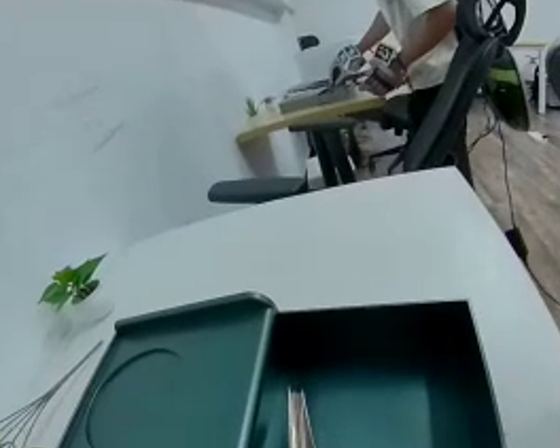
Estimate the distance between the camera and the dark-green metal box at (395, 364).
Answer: 19.8 centimeters.
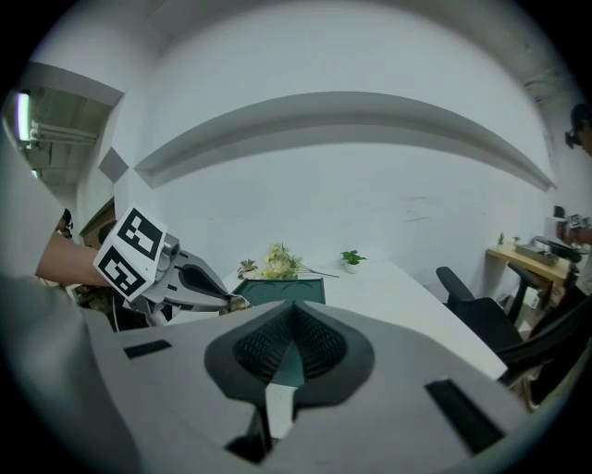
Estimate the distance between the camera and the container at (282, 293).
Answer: 34.9 centimeters.
